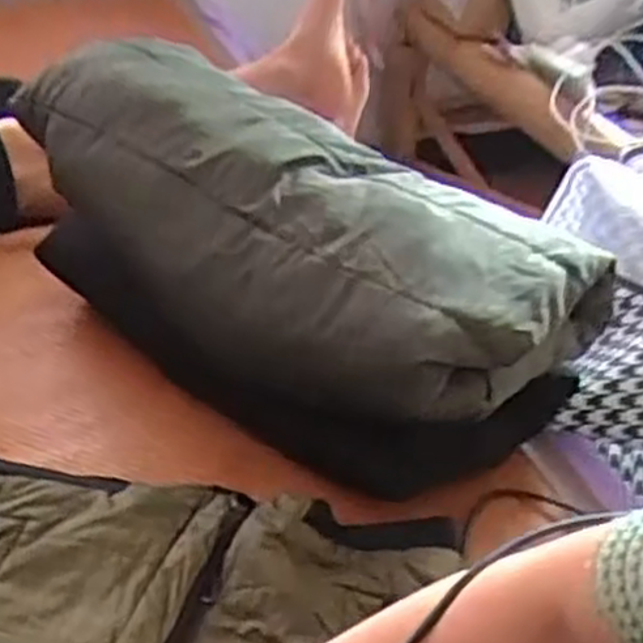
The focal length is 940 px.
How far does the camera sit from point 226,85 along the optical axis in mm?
825

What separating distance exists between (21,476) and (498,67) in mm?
1228

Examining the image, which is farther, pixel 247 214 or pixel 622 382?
pixel 622 382

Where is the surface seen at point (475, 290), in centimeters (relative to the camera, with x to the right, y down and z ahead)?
(10.7, -2.1, 67.0)

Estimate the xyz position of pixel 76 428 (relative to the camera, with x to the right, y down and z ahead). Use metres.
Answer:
(-0.217, 0.094, 0.822)

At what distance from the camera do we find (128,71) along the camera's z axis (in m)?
0.791

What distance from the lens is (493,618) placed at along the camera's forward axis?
435 mm

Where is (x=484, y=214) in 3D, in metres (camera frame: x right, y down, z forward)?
(0.126, -0.082, 0.749)

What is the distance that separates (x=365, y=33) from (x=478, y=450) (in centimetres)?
126.0

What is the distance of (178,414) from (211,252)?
22.2cm

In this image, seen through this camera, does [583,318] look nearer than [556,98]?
Yes

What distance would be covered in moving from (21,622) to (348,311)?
0.314 meters

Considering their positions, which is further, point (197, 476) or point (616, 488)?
point (616, 488)

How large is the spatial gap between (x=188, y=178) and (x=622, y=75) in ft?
3.590

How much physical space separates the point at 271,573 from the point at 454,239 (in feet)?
0.908

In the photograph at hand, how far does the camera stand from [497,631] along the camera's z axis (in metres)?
0.435

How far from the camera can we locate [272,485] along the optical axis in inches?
31.82

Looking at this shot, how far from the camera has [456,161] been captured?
6.769 feet

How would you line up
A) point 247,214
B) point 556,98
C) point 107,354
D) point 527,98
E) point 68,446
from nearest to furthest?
1. point 247,214
2. point 68,446
3. point 107,354
4. point 556,98
5. point 527,98

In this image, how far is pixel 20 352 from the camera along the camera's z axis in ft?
2.843

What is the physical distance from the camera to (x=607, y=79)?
159.7cm

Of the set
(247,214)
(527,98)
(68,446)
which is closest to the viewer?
(247,214)

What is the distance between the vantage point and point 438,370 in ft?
2.117
